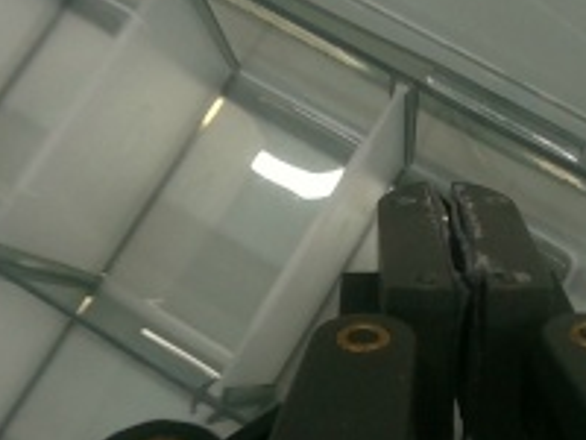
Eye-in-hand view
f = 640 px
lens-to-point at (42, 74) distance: 0.172 meters
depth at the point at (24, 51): 0.173 meters
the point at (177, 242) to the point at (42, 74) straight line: 0.056 meters
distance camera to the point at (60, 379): 0.154 meters
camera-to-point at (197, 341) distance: 0.150 meters
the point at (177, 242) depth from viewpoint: 0.156 meters
